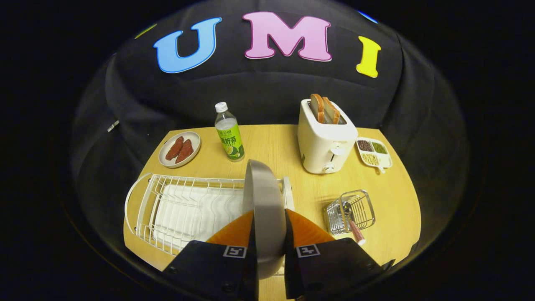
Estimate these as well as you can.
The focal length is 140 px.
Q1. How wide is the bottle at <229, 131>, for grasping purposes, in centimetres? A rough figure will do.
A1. 6 centimetres

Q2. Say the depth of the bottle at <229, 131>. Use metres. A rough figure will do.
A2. 0.33 metres

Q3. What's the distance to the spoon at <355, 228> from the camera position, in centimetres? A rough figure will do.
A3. 17 centimetres

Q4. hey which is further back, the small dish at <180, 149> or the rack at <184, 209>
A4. the small dish

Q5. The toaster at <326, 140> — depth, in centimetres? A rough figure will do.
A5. 28 centimetres

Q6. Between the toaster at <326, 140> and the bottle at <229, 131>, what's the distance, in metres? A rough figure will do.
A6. 0.23 metres

